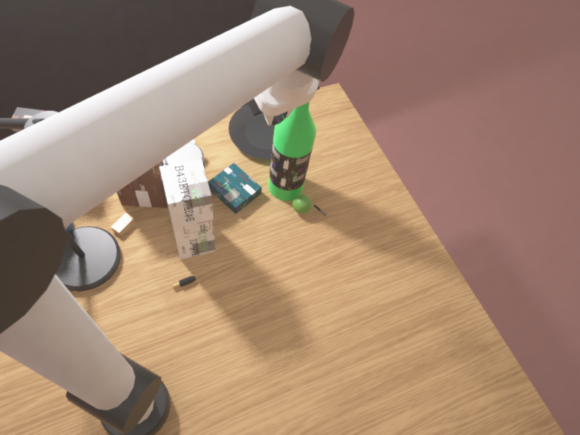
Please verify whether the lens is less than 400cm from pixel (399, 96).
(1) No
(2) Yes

2

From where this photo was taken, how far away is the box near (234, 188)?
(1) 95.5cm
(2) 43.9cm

1

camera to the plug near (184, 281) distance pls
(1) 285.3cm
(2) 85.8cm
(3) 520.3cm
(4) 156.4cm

2

